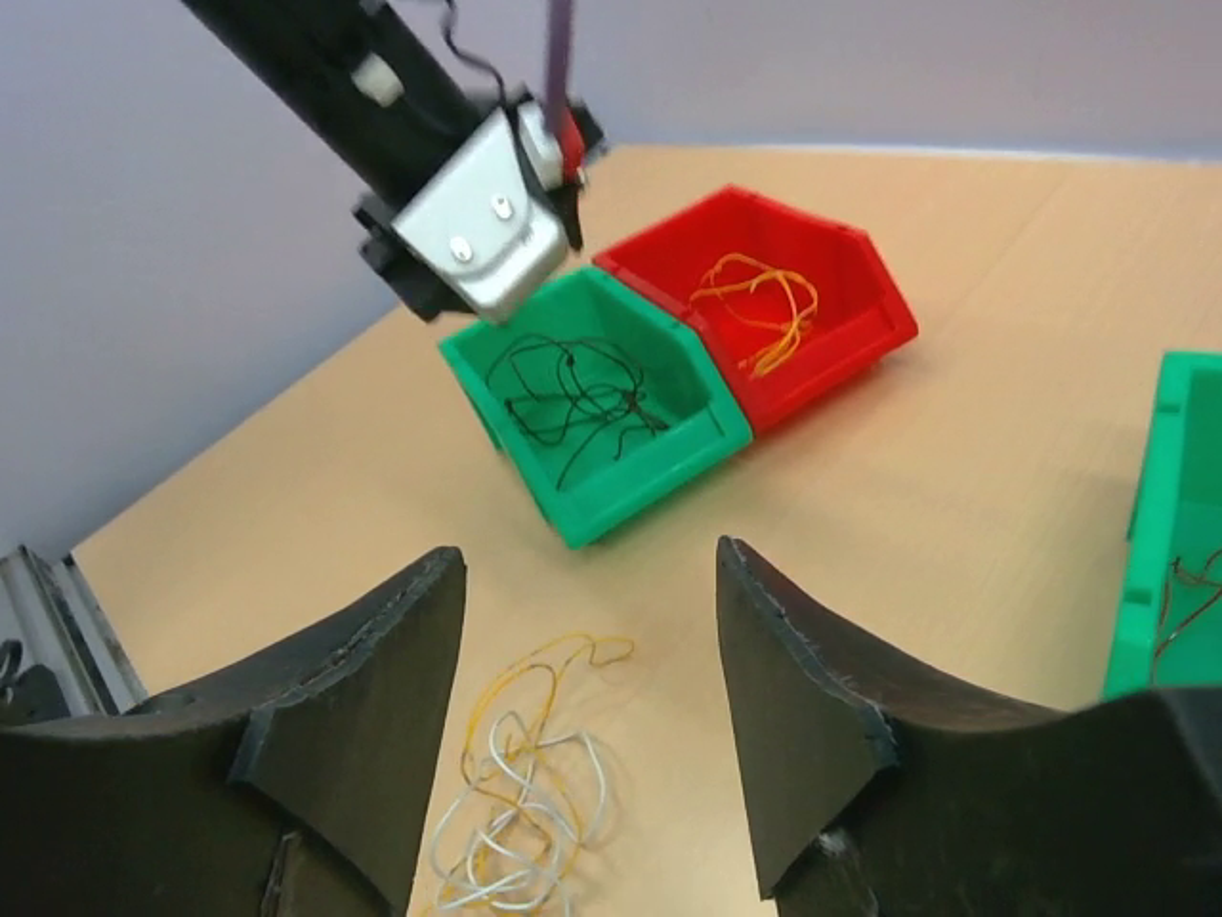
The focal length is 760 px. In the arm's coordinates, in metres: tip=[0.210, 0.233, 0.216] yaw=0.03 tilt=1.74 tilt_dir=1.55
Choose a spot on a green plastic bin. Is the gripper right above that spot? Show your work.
Green plastic bin: at (583, 333)
Going straight down, the gripper lands: below the picture
Offset right in the picture ≈ -0.063 m
Offset up in the picture ≈ 0.354 m
Picture right, in the arm's axes = (cos(yaw), sin(yaw)) = (cos(0.03), sin(0.03)) = (1.000, 0.030)
Picture up, in the arm's axes = (-sin(yaw), cos(yaw)) = (-0.030, 1.000)
Move = offset right × picture right + offset up × picture up = -0.063 × (1.000, 0.030) + 0.354 × (-0.030, 1.000) = (-0.074, 0.352) m
Goal = tip + move = (0.210, 0.233) + (-0.074, 0.352) = (0.136, 0.585) m
Length of the move = √((-0.074)² + 0.352²) = 0.360 m
Lined up (within 0.02 m)? 0.360 ≥ 0.02, so no
